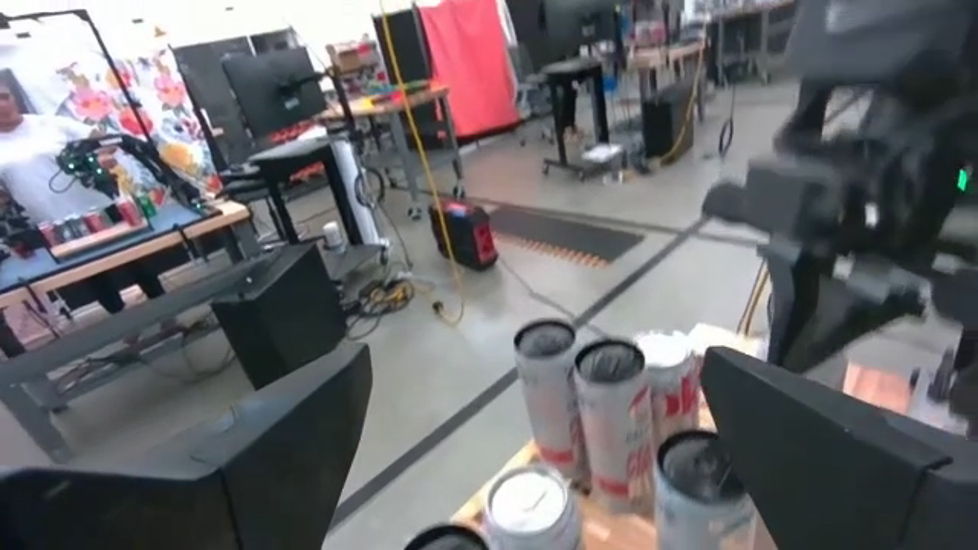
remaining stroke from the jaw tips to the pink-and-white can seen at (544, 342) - 0.282 metres
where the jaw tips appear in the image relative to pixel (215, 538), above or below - above
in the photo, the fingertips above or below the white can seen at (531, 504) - above
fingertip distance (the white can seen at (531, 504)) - 0.244 metres
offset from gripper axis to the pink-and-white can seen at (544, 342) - right 0.032 metres, down 0.139 metres
